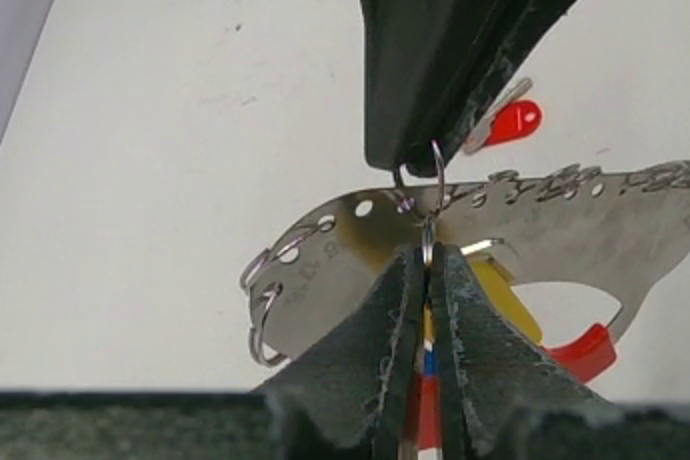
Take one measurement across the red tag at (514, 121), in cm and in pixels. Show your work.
Actual size: about 3.0 cm
Opposite edges: (490, 134), (540, 109)
Apparent size = sqrt((540 - 490)^2 + (134 - 109)^2) = 56 px
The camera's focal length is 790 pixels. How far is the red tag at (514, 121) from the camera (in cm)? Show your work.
Depth = focal length * actual size / apparent size = 790 * 3.0 / 56 = 42.3 cm
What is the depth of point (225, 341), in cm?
45.4
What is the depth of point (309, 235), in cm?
15.6
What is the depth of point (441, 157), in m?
0.152
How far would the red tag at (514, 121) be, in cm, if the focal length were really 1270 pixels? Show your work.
Depth = focal length * actual size / apparent size = 1270 * 3.0 / 56 = 68.0 cm
